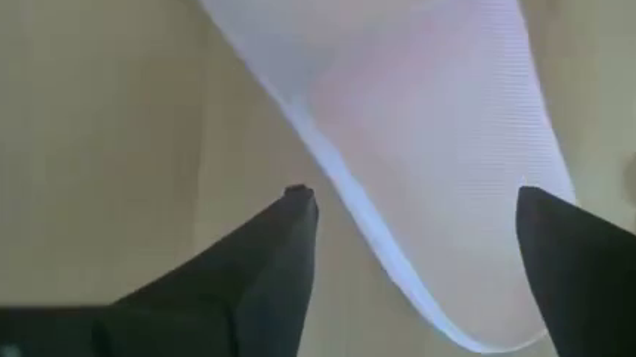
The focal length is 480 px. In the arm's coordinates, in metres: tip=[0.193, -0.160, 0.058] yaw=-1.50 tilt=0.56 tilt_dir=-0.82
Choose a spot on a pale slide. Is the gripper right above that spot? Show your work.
Pale slide: at (406, 90)
Spot straight below the gripper: (305, 183)
Gap right in the image ≈ 0.037 m
Gap up in the image ≈ 0.033 m
Image right, in the arm's axes = (cos(yaw), sin(yaw)) = (cos(-1.50), sin(-1.50)) = (0.071, -0.997)
Image up, in the arm's axes = (-sin(yaw), cos(yaw)) = (0.997, 0.071)
Move = gap right × image right + gap up × image up = 0.037 × (0.071, -0.997) + 0.033 × (0.997, 0.071) = (0.036, -0.035) m
Target = tip + move = (0.193, -0.160) + (0.036, -0.035) = (0.229, -0.195) m
Length of the move = √(0.036² + (-0.035)²) = 0.050 m
Lined up (within 0.02 m)? 0.050 ≥ 0.02, so no
